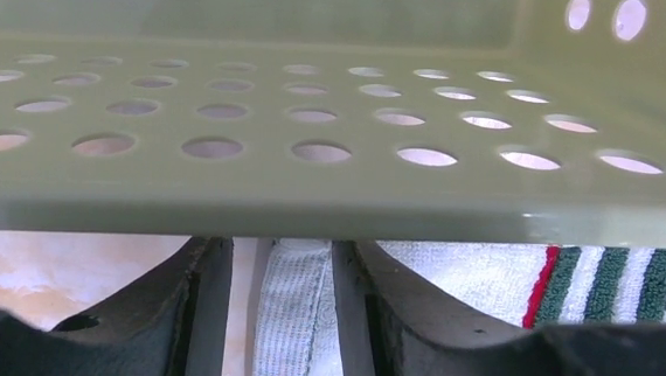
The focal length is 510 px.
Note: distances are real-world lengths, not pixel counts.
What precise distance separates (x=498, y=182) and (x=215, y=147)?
0.04 m

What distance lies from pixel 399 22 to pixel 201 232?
0.09 m

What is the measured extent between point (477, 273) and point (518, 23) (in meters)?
0.08

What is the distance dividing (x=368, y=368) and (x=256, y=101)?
0.05m

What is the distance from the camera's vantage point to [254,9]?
0.406 feet

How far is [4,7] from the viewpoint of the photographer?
0.12 metres

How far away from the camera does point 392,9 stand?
128 millimetres

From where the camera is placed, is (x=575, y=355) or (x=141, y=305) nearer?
(x=575, y=355)

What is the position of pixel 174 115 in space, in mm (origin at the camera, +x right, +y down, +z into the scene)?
(-26, -12, 80)

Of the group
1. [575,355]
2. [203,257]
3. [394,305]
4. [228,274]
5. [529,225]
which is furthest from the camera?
[228,274]

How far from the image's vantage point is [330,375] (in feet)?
0.58

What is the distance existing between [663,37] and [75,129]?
9.8cm

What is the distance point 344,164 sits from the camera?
0.07 meters

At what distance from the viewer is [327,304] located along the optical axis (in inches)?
6.40

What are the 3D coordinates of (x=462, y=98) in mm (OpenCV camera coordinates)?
(24, -17, 98)

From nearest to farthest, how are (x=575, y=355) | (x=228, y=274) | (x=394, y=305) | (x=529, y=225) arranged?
(x=575, y=355), (x=529, y=225), (x=394, y=305), (x=228, y=274)

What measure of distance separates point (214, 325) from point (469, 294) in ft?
0.30

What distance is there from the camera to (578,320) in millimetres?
177

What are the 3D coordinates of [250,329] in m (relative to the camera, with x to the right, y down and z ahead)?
(-0.028, 0.047, 0.167)

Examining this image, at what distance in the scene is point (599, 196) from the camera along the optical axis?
0.06 meters

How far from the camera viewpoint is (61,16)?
0.389 ft

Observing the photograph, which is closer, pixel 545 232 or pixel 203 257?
pixel 545 232
